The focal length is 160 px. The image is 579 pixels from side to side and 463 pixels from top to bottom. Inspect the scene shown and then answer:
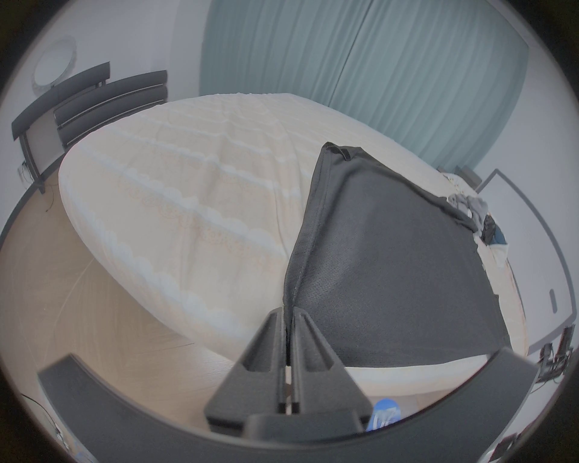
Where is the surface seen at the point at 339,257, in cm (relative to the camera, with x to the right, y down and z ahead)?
(4.9, 2.5, 14.7)

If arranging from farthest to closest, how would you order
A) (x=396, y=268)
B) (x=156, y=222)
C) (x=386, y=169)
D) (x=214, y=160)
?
(x=386, y=169)
(x=214, y=160)
(x=396, y=268)
(x=156, y=222)

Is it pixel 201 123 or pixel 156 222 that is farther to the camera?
pixel 201 123

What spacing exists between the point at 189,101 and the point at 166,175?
0.438 meters

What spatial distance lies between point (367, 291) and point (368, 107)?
1.593 m

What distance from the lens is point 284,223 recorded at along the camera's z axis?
15.9cm

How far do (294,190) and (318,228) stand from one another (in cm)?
6.4

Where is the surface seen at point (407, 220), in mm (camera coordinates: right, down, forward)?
(196, -19, 220)

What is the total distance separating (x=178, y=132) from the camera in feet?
0.731

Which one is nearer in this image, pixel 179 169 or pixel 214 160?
pixel 179 169

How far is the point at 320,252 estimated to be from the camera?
5.71 inches

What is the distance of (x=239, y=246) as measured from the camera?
13.3 cm

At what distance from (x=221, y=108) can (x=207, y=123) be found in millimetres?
143

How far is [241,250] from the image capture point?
0.131 m

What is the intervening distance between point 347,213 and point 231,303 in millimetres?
160

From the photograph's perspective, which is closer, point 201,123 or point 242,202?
point 242,202

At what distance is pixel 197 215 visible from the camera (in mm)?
138

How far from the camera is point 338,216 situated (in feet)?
0.591

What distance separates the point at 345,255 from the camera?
0.149 meters

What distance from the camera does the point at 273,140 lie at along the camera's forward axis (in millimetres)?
271

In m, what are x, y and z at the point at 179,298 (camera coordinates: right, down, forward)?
(-0.085, 0.052, 0.100)

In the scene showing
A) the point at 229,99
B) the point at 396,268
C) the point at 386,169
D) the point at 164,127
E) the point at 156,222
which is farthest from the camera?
the point at 229,99

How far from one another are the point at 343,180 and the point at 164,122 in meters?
0.391
